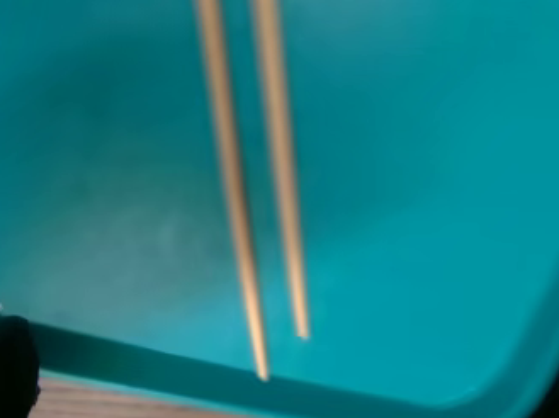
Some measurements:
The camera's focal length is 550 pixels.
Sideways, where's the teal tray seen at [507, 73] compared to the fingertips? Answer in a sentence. The TCP must translate sideways to align with the teal tray, by 0.089 m to the right.
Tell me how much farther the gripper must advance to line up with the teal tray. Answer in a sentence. Depth-wise, along the approach, the teal tray lies in front of the fingers by 0.159 m.
